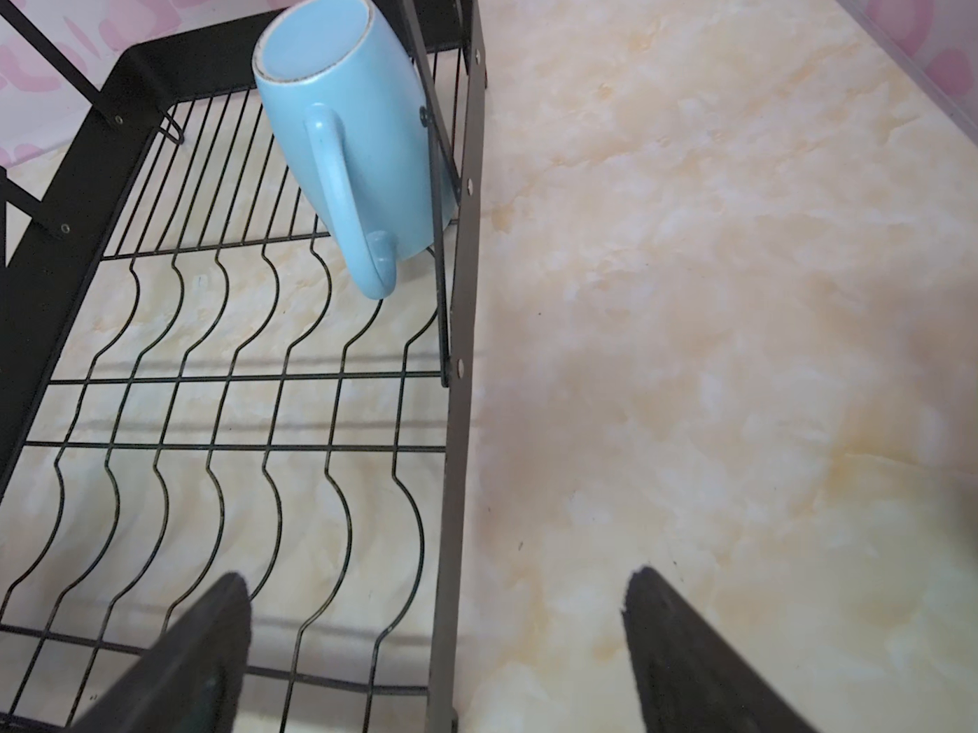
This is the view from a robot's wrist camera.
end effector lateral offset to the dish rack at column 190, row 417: 0.14 m to the left
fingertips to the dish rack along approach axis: 0.16 m
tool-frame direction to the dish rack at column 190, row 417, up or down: down
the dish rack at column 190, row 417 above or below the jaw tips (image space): above
